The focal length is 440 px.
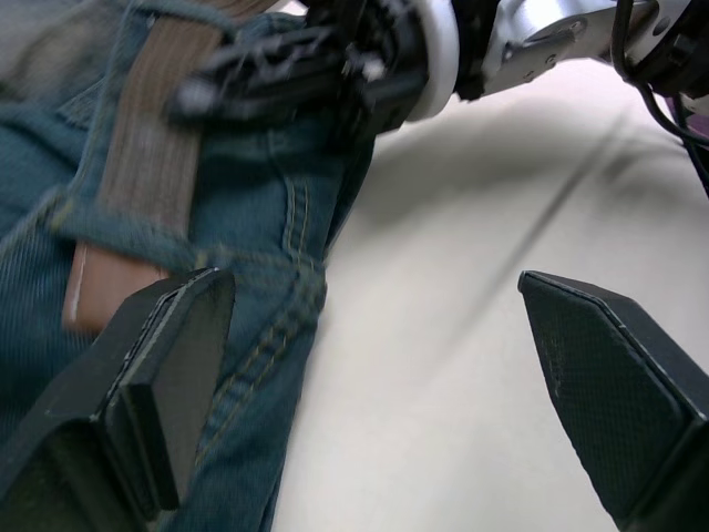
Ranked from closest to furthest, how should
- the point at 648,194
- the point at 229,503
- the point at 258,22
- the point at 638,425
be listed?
the point at 638,425 → the point at 229,503 → the point at 258,22 → the point at 648,194

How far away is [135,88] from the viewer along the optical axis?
165 mm

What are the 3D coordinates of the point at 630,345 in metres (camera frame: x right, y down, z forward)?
(0.043, 0.012, 0.067)

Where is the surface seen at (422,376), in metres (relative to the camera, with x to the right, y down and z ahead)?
(0.030, 0.049, 0.190)

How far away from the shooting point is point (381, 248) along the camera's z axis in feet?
0.757

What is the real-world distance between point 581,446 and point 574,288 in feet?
0.095

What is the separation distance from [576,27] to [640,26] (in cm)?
4.6

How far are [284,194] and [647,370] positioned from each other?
15.5 centimetres

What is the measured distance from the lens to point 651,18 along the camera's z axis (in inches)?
8.02

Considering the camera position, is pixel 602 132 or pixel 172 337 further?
pixel 602 132

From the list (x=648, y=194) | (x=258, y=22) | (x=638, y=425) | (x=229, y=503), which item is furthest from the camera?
(x=648, y=194)

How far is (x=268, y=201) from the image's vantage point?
18.8 centimetres

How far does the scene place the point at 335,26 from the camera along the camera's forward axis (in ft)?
0.590

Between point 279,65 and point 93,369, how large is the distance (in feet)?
0.453

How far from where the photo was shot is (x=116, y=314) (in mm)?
70

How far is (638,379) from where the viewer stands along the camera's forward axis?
0.209 feet

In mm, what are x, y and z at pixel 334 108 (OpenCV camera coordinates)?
(-9, -68, 189)

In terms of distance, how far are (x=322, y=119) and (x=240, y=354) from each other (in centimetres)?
10.7

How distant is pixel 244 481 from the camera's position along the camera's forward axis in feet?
0.488

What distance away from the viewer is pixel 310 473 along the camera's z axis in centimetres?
16.4

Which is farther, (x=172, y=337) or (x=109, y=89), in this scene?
(x=109, y=89)

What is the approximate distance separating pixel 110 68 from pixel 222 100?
0.051 metres

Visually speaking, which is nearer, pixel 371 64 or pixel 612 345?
pixel 612 345
